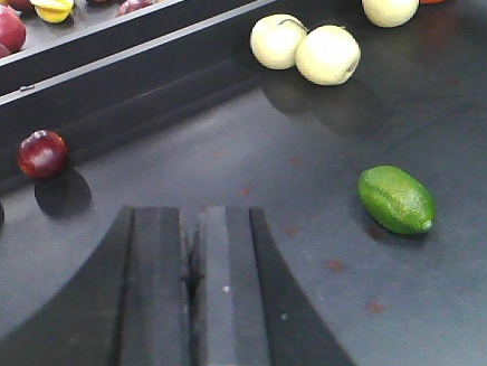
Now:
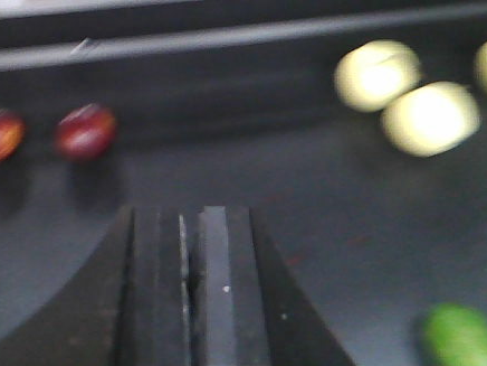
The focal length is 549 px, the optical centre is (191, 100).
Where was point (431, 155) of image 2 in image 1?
[342, 85]
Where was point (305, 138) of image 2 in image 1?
[236, 105]
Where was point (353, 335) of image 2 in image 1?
[309, 224]
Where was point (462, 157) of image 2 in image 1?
[367, 78]
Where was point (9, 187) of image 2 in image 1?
out of view
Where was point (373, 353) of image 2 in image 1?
[329, 231]
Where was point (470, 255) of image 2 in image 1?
[391, 141]
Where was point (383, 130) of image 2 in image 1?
[299, 81]
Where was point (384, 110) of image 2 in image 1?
[296, 67]
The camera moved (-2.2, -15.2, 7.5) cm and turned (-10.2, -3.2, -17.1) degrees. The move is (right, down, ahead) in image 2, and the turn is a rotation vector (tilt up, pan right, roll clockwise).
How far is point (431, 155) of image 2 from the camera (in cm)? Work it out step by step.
Same point in image 1: (342, 85)
Lens distortion: small
Without the rotation = (342, 85) rotated by (10.2, 3.2, 17.1) degrees = (390, 38)
Disparity in y = 38 − 155 = -117 px
Pixels from centre = 38 − 100 = -62 px
Depth = (focal length × move down − pixels from centre × move ahead) / disparity = (549 × (-15.2) − (-62) × 7.5) / (-117) = (-8344.8 − (-465)) / (-117) = -7879.8 / (-117) = 67.3 cm
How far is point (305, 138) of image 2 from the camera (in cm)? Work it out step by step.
Same point in image 1: (236, 105)
Lens distortion: small
Without the rotation = (236, 105) rotated by (10.2, 3.2, 17.1) degrees = (279, 26)
Disparity in y = 26 − 138 = -112 px
Pixels from centre = 26 − 100 = -74 px
Depth = (focal length × move down − pixels from centre × move ahead) / disparity = (549 × (-15.2) − (-74) × 7.5) / (-112) = (-8344.8 − (-555)) / (-112) = -7789.8 / (-112) = 69.6 cm
